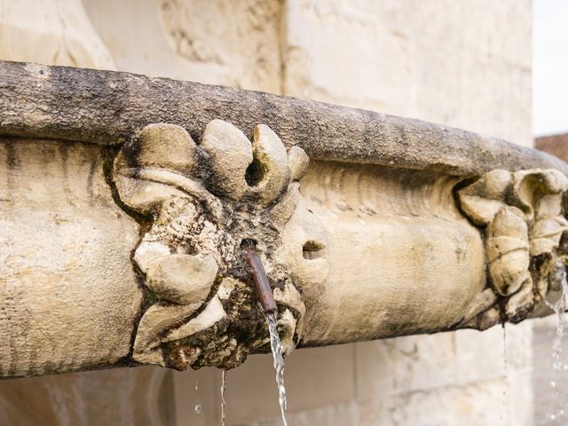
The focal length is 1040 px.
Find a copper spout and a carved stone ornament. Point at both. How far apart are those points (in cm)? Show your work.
Copper spout: pixel (260, 281), depth ≈ 129.0 cm
Carved stone ornament: pixel (213, 240), depth ≈ 128.0 cm
Offset in the image plane ≈ 7.7 cm
Depth offset = 129.0 - 128.0 = 1.0 cm
Distance = √(offset in the image plane² + depth offset²) = √(7.7² + 1.0²) = 7.8 cm
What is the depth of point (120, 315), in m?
1.25
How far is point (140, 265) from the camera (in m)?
1.24
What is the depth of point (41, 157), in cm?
124.9
